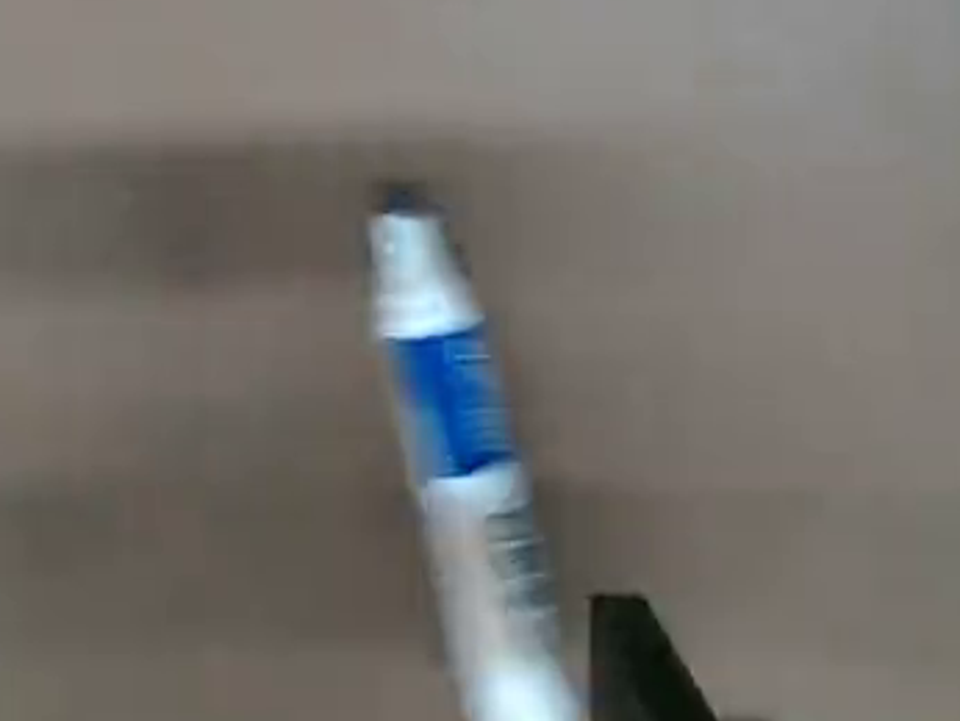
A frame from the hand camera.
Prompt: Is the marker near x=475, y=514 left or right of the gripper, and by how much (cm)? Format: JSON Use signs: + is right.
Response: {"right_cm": 3.5}

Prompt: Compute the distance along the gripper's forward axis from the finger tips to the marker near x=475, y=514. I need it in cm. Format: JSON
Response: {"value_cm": 5.8}

